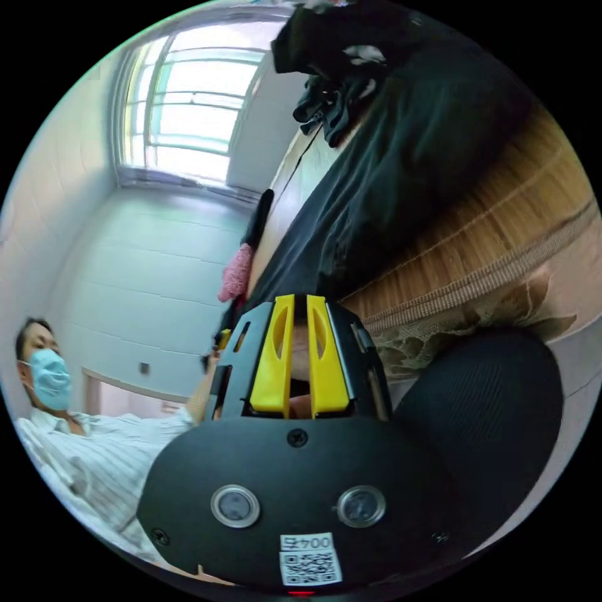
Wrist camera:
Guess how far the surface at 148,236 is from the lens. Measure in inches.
About 78.8 in from the camera.
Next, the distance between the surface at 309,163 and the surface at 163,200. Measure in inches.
It's about 126.8 in.
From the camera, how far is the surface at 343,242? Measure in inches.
That's 7.4 in.
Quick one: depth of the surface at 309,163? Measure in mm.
It's roughly 587 mm from the lens.
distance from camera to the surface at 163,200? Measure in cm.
The camera is 222.0 cm from the surface at 163,200.
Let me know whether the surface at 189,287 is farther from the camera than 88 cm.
Yes.
